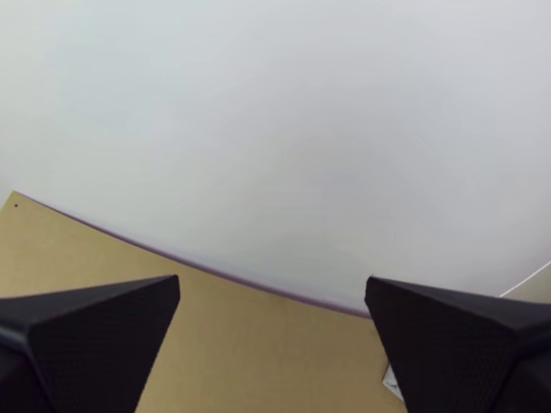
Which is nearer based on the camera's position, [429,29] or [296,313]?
[429,29]

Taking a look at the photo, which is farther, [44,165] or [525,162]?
[525,162]

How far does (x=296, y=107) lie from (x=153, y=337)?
0.344m

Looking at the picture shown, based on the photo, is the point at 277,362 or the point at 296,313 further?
the point at 296,313

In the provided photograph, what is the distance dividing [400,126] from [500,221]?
0.420 metres

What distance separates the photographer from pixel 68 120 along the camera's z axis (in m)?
0.358

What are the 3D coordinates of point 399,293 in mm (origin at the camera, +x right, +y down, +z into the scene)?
(36, 25, 85)

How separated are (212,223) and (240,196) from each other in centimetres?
8.0

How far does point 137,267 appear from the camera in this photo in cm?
52.0

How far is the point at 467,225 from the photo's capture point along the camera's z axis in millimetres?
589

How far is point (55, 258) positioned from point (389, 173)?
1.854ft

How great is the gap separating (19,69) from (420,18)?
51.4 cm

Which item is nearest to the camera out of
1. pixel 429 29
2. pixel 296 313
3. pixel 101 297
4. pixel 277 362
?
pixel 101 297

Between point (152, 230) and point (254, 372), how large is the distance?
1.053 feet

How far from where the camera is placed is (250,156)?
43.2 cm

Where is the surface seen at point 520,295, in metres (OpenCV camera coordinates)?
(1.010, 0.370, 0.969)

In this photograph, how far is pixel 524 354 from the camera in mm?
37

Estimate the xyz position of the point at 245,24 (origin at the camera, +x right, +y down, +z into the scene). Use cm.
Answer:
(-3.2, -19.7, 29.8)

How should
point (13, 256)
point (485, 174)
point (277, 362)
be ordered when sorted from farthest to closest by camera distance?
point (277, 362) → point (485, 174) → point (13, 256)

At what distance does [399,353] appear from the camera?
82mm

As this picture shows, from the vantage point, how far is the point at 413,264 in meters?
0.676

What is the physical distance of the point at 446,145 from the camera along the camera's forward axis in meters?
0.431

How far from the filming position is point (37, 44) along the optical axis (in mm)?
269
